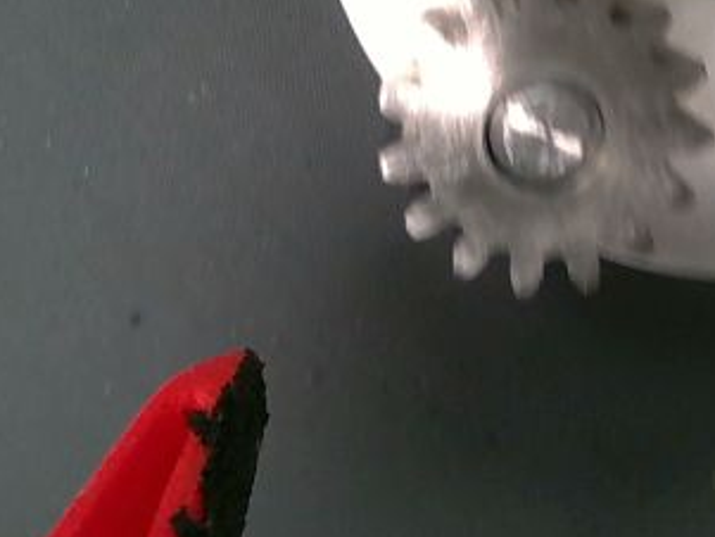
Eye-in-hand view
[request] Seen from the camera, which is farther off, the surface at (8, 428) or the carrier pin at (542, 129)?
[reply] the surface at (8, 428)
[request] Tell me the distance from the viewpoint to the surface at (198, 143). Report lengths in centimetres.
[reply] 14.7 cm
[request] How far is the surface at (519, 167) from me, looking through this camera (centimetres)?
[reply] 11.2 cm
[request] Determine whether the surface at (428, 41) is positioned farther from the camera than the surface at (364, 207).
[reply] no
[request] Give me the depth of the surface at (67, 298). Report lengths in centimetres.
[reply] 15.8 cm
